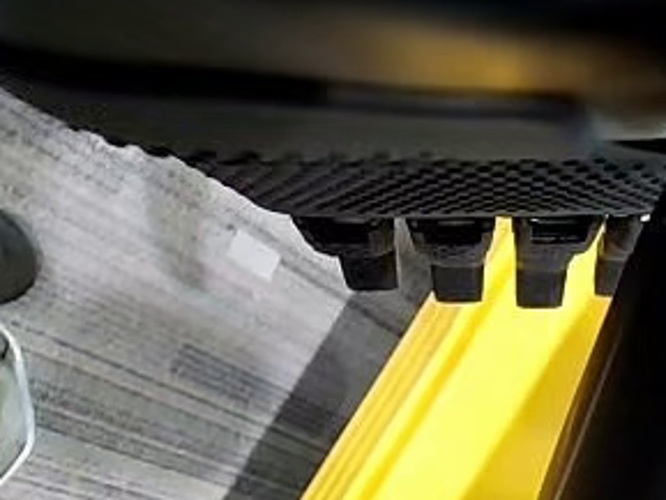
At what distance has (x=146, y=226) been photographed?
60.5 centimetres

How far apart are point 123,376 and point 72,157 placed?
17.1cm

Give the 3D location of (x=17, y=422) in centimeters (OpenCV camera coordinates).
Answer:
(-13.0, 7.5, 33.1)

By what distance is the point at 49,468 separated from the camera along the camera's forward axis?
0.607m

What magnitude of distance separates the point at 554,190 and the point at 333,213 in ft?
0.104

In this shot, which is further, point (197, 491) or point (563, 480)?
point (197, 491)

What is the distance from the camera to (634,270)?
67 millimetres

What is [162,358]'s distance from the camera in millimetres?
624

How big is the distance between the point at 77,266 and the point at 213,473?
21.0 centimetres

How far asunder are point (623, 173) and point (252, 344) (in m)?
0.586

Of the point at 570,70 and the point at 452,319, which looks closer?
the point at 570,70

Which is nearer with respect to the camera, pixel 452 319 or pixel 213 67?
pixel 213 67

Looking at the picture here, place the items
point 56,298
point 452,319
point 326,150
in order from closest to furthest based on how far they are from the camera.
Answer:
point 326,150, point 452,319, point 56,298

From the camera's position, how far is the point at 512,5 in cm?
5.1

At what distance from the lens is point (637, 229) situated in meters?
0.133

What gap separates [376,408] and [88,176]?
0.275 metres

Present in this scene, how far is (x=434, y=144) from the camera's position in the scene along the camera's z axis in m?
0.070

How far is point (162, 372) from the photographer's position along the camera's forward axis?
626 millimetres

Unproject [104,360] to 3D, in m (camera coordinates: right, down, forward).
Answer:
(-0.175, 0.091, 0.611)

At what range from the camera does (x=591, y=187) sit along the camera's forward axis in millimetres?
82

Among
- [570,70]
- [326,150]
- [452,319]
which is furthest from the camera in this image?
[452,319]

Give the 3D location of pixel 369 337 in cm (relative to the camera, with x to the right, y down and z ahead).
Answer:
(3.5, 8.4, 68.0)

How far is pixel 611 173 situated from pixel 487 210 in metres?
0.021
